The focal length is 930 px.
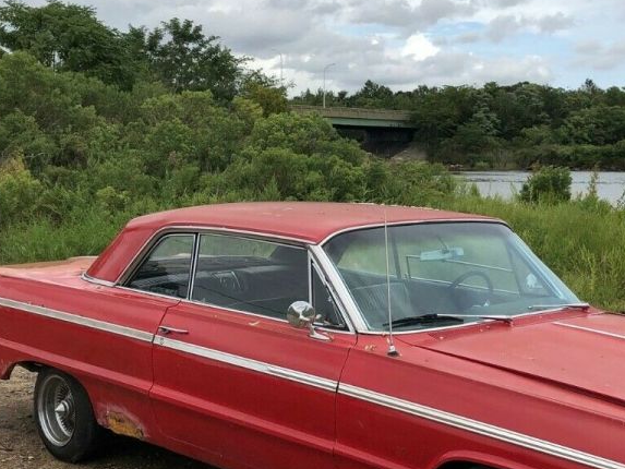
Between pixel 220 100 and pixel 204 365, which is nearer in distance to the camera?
pixel 204 365

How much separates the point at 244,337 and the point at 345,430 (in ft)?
2.37

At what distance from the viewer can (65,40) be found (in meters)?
37.6

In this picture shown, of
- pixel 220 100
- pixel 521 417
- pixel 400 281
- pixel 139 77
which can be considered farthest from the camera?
pixel 220 100

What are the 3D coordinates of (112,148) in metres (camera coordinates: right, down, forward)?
(-4.17, -1.80, 19.59)

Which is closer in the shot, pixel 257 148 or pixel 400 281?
pixel 400 281

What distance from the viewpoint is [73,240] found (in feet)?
44.9

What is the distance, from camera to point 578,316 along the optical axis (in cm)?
441

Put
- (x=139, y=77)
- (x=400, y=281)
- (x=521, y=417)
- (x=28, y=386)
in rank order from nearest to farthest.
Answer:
(x=521, y=417), (x=400, y=281), (x=28, y=386), (x=139, y=77)

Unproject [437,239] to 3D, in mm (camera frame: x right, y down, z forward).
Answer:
(611, 24, 4477)

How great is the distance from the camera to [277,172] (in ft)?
59.6

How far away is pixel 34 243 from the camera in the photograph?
1361cm

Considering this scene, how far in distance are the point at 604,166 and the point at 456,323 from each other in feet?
126

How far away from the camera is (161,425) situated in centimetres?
458

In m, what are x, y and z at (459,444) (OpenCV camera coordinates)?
(0.53, 0.75, 3.32)

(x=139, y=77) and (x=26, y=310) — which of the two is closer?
(x=26, y=310)

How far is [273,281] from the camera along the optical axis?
14.2 ft

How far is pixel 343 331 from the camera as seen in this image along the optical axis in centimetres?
387

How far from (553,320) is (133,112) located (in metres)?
21.7

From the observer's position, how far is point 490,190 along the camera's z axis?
20.3m

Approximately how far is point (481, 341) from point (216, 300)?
4.54ft

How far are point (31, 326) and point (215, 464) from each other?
61.7 inches

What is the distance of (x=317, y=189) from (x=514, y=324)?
45.4 feet
